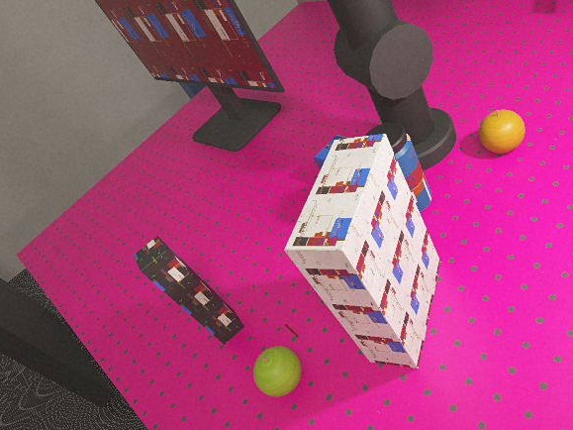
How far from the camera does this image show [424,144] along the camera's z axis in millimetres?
741

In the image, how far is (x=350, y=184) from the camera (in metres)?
0.451

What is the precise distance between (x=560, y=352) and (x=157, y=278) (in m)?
0.473

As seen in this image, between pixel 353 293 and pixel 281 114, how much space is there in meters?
0.730

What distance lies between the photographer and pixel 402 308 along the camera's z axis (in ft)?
1.651

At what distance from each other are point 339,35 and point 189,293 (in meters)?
0.432

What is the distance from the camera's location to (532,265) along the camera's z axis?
0.551 metres

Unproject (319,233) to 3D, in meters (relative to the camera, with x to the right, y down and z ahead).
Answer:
(0.030, 0.016, 0.426)

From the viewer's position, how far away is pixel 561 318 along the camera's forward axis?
493mm

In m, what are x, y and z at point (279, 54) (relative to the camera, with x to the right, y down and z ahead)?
(-0.019, -0.461, 1.355)

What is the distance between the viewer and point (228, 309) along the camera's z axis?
0.692 metres

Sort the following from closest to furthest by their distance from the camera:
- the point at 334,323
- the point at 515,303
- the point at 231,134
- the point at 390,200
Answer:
the point at 390,200 → the point at 515,303 → the point at 334,323 → the point at 231,134

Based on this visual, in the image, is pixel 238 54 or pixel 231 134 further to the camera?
pixel 231 134

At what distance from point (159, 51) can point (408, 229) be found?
0.857 meters

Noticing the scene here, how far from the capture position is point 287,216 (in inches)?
33.09

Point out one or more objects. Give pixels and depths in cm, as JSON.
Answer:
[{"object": "box", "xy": [187, 289], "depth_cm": 63.7}, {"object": "monitor", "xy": [191, 42], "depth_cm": 99.6}]

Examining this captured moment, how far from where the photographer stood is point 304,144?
975 mm

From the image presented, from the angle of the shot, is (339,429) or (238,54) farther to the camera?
(238,54)
